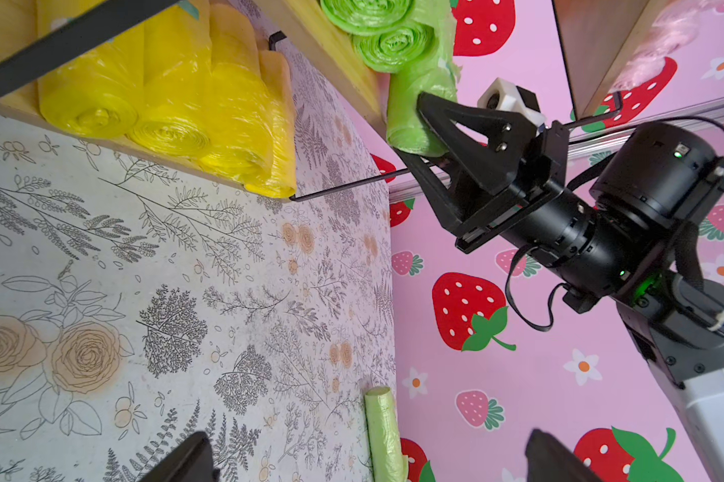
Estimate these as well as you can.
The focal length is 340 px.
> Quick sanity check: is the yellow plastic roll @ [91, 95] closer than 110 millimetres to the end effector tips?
no
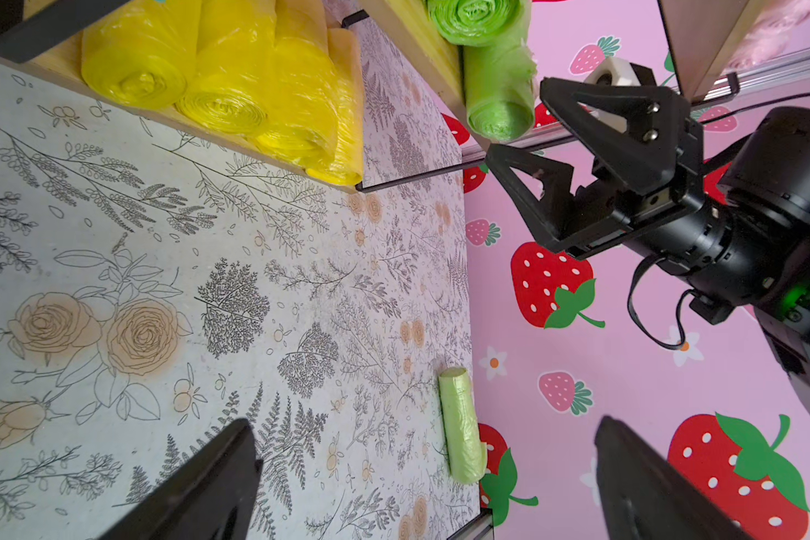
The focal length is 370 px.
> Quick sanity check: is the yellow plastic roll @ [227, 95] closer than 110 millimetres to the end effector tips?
no
